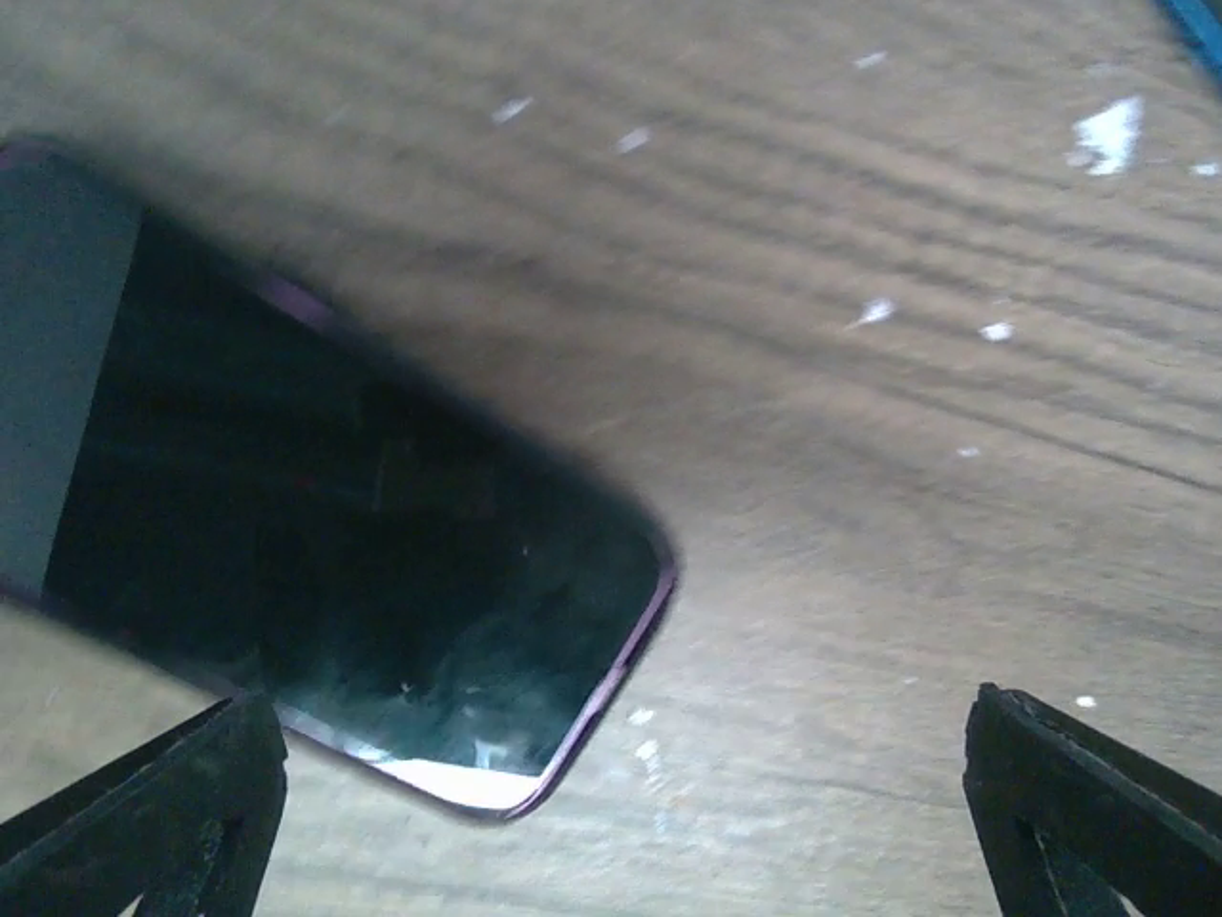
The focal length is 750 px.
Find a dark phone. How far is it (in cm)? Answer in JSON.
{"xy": [361, 574], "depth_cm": 15.6}
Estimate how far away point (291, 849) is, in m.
0.161
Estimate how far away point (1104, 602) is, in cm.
19.7
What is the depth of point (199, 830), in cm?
7.6
